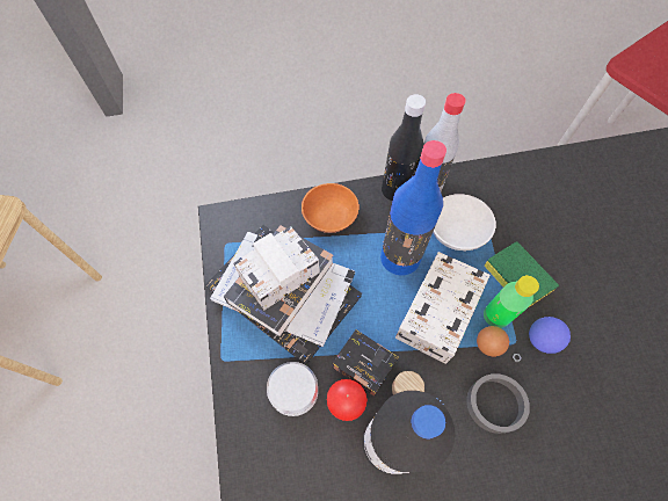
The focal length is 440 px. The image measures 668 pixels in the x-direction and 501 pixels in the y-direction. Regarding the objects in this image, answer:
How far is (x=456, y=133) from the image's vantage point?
775 mm

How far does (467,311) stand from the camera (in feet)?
2.41

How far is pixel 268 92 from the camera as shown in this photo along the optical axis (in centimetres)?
196.6

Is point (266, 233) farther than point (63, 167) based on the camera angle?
No

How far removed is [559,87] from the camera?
1973 millimetres

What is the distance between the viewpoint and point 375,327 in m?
0.78

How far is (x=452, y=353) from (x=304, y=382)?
0.801ft

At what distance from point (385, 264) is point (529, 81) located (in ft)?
5.14

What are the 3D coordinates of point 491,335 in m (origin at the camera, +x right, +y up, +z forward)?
(0.258, -0.142, 0.725)

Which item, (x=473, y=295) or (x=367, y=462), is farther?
(x=473, y=295)

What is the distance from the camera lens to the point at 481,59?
205.6 cm

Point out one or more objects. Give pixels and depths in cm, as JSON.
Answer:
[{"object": "box", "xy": [443, 307], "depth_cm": 73.7}, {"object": "bowl", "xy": [329, 208], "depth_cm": 89.9}, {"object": "bottle", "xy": [414, 213], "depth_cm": 66.0}]

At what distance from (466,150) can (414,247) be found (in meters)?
1.21

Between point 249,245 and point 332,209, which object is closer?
point 249,245

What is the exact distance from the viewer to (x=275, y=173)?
5.757ft

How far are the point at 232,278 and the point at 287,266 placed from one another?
159 millimetres

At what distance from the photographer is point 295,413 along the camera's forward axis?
0.68 meters

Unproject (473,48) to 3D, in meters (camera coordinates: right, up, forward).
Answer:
(0.628, 0.907, 2.092)
